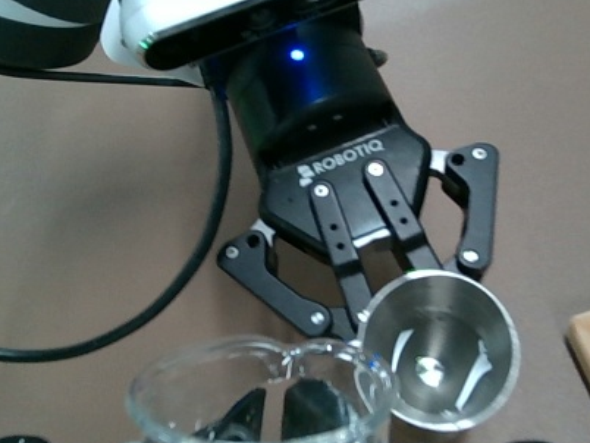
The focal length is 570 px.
Taking depth into account, what's the distance between the point at (432, 291) and the point at (19, 140)?
Options: 270 millimetres | 450 millimetres
450 millimetres
Of the point at (267, 178) and the point at (432, 291), which has the smaller depth?
Options: the point at (432, 291) | the point at (267, 178)
the point at (432, 291)
Check: the point at (329, 113) nearer than 200 millimetres to camera?
Options: No | Yes
No
For the point at (19, 140) and the point at (192, 289), how much farther from the camera is the first?
Options: 140 millimetres | 99 millimetres
140 millimetres
